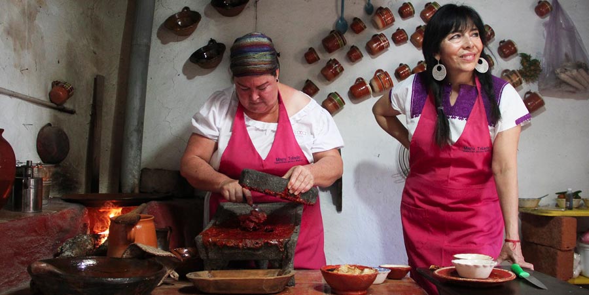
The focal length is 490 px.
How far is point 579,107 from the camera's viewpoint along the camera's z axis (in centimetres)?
419

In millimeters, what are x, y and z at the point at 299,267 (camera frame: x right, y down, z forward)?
(26, 626, 2559)

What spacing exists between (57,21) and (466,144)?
2782mm

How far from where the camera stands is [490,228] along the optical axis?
2.51 m

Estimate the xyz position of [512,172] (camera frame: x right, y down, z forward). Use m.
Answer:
(1.05, 0.12, 2.35)

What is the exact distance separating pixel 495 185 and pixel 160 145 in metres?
2.64

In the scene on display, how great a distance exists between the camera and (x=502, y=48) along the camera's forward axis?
406 centimetres

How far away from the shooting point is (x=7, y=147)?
2.32m

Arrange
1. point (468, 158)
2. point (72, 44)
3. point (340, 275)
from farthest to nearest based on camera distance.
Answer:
point (72, 44) > point (468, 158) > point (340, 275)

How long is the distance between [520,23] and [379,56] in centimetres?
122

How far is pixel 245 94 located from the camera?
2512 mm

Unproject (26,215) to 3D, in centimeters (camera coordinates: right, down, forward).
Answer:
(-131, 33, 239)

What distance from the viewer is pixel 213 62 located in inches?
156

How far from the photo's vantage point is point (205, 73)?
407cm

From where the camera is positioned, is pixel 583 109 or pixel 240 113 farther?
pixel 583 109

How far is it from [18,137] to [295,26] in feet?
7.29

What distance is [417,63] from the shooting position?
13.3 feet

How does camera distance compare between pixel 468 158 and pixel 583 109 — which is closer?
pixel 468 158

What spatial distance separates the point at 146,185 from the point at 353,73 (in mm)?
1891

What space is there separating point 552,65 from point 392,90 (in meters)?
1.99

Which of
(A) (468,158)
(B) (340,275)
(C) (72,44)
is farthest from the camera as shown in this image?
(C) (72,44)

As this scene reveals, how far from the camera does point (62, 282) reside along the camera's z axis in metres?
1.36

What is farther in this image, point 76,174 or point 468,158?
point 76,174
